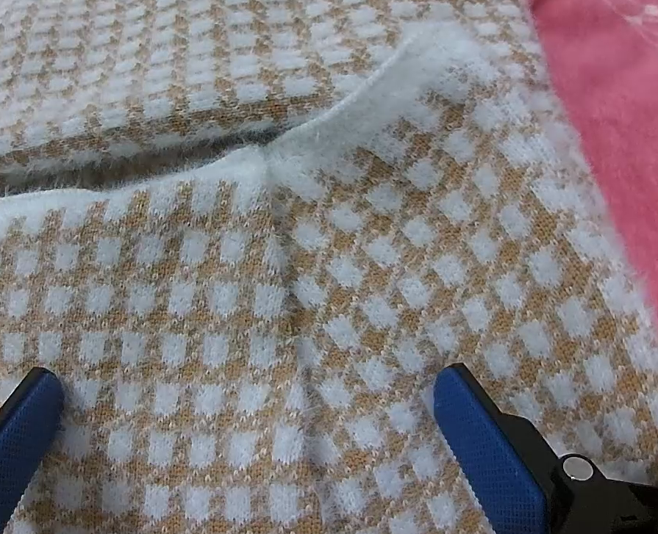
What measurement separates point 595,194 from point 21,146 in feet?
0.54

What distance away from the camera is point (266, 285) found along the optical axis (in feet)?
0.35

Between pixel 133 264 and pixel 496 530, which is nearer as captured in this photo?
pixel 496 530

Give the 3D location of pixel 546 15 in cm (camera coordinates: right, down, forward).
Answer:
(10.1, -10.7, 16.1)

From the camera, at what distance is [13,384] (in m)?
0.10

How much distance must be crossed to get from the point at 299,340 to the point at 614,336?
7.4 centimetres

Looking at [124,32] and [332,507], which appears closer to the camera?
[332,507]

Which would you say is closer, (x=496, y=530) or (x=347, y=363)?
(x=496, y=530)

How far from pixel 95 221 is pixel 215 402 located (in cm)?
5.5

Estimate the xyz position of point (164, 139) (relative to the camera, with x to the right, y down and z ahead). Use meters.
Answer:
(-0.044, -0.035, 0.114)

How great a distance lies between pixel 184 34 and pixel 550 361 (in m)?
0.14

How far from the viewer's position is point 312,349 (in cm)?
10.5

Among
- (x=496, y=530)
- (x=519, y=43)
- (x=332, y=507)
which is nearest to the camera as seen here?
(x=496, y=530)

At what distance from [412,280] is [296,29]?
0.08m

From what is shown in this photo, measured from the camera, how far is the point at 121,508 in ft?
0.29

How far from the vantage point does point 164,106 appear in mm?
114

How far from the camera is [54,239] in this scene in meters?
0.10

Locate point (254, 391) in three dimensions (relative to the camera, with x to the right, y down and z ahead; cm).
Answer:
(-1.7, 2.9, 10.2)

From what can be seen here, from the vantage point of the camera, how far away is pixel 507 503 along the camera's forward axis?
2.85 inches

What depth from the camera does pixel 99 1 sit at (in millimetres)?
138

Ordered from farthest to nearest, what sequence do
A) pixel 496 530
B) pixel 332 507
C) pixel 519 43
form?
pixel 519 43 → pixel 332 507 → pixel 496 530

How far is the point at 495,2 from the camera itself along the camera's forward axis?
127mm

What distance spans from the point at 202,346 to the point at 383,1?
11.7 centimetres
